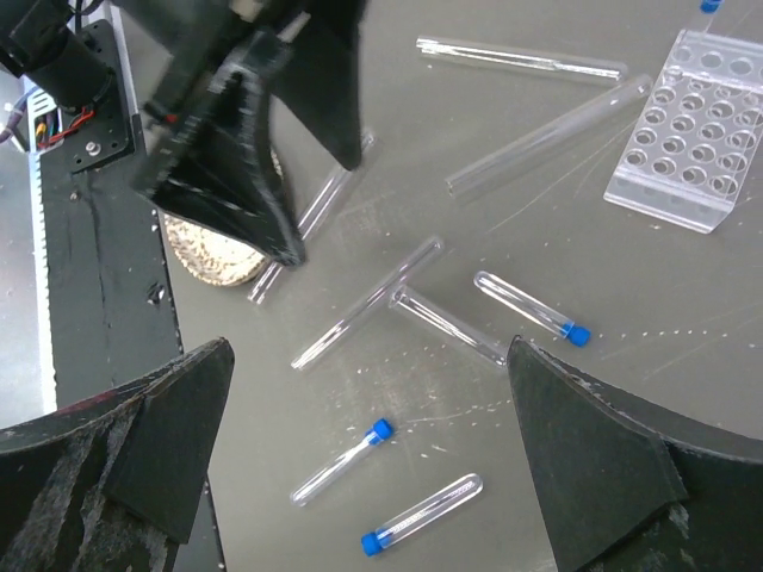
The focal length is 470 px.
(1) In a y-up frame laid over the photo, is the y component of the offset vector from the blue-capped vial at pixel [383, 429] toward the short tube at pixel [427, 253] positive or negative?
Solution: positive
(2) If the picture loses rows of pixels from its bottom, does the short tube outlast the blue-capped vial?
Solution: yes
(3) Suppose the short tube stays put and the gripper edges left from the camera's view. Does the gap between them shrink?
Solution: no
